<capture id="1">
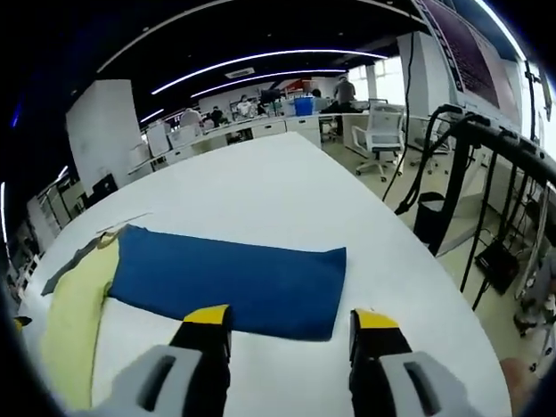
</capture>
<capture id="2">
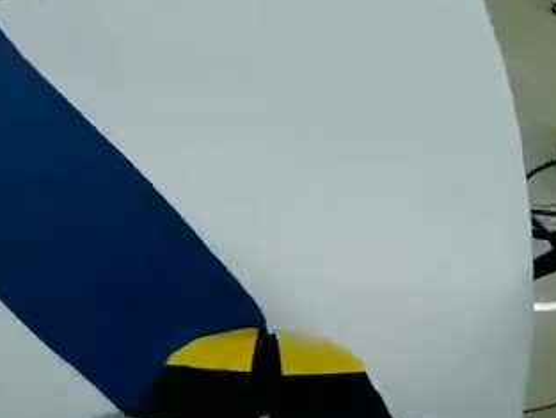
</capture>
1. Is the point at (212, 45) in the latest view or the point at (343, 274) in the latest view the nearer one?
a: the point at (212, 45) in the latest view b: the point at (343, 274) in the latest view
b
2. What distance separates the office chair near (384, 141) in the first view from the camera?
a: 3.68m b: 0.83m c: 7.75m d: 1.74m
d
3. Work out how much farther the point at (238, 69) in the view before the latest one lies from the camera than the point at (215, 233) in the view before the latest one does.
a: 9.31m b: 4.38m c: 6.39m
b
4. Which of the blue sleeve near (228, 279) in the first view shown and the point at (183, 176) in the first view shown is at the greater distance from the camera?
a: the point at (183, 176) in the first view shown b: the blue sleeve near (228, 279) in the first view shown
a
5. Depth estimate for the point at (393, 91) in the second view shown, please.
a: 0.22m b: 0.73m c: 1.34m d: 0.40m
a
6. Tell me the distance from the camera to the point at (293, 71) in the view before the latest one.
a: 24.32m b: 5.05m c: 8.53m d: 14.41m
b
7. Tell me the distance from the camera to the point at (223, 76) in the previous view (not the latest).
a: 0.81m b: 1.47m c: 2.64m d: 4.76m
d
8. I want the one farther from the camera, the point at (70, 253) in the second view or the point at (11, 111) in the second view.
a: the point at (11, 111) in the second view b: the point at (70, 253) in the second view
a
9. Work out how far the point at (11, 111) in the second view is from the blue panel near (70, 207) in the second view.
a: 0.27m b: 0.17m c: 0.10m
c
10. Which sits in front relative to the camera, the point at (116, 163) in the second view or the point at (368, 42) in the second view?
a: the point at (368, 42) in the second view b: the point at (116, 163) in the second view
b
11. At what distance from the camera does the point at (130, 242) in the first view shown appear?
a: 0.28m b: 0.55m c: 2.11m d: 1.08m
a
